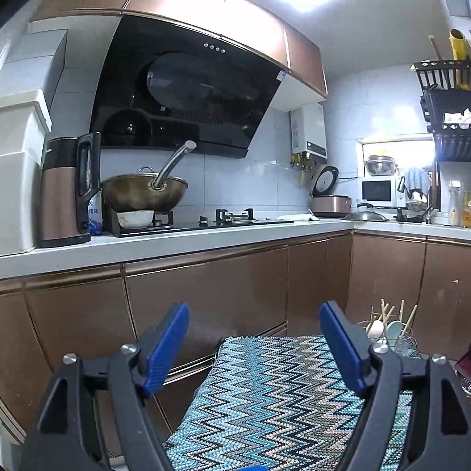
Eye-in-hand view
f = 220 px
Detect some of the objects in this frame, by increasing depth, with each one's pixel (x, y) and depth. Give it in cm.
- white bowl: [376, 330]; 42.0 cm
- white bowl: [140, 219]; 55.8 cm
- black range hood: [162, 84]; 61.5 cm
- brown wok: [161, 192]; 63.0 cm
- gas stove: [162, 223]; 79.9 cm
- white microwave: [390, 191]; 142.1 cm
- white water heater: [308, 140]; 153.1 cm
- rice cooker: [323, 204]; 161.8 cm

